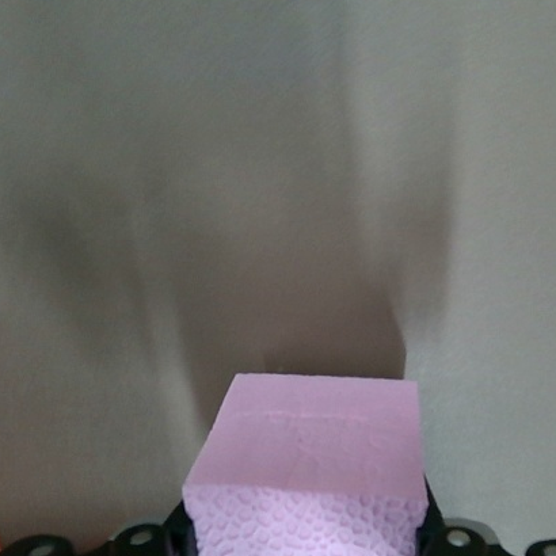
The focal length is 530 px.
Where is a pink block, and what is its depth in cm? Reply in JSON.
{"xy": [305, 498], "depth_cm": 11.6}
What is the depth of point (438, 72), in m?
0.150
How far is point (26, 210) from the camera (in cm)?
15.8
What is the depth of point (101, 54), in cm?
14.4
